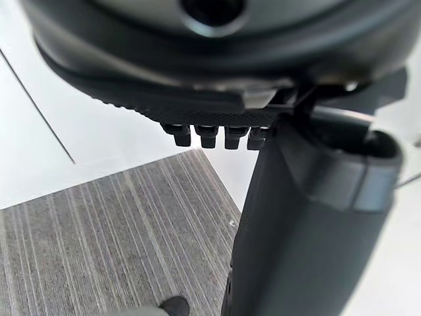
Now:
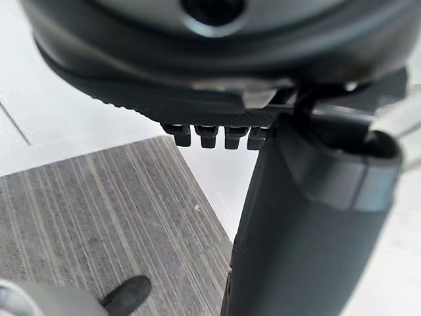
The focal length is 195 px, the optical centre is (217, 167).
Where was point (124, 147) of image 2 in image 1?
[158, 162]
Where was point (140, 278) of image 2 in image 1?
[178, 298]
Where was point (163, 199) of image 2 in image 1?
[197, 214]
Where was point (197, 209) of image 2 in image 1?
[231, 224]
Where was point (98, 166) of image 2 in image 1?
[135, 182]
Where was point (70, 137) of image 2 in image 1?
[111, 155]
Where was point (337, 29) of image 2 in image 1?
on the gripper
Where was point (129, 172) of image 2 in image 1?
[164, 187]
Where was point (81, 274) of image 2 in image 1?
[120, 292]
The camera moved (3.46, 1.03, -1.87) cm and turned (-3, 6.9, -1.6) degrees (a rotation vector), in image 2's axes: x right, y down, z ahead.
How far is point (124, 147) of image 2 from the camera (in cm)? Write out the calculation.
In image 1: (158, 162)
Lens distortion: small
With the camera's turn undone = (158, 162) rotated by (3, -6.9, 1.6) degrees = (131, 149)
Parallax in x = 131 - 124 = 7 px, too small to triangulate
Estimated depth ≈ 67.7 cm
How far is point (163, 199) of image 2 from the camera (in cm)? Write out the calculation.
In image 1: (197, 214)
Lens distortion: small
With the camera's turn undone = (197, 214) rotated by (3, -6.9, 1.6) degrees = (172, 203)
Parallax in x = 172 - 163 = 9 px, too small to triangulate
Estimated depth ≈ 63.8 cm
